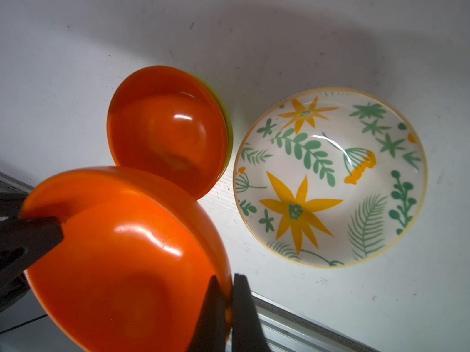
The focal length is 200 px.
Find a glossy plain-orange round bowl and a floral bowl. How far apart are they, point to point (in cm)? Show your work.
Glossy plain-orange round bowl: pixel (119, 282), depth ≈ 11.9 cm
Floral bowl: pixel (329, 179), depth ≈ 17.8 cm
Gap in the image plane ≈ 16.7 cm
Depth gap = 17.8 - 11.9 = 5.9 cm
Straight-line distance = sqrt(gap in the image plane^2 + depth gap^2) = sqrt(16.7^2 + 5.9^2) = 17.7 cm
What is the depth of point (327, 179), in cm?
17.8
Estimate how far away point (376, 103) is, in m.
0.12
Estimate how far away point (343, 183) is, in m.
0.17
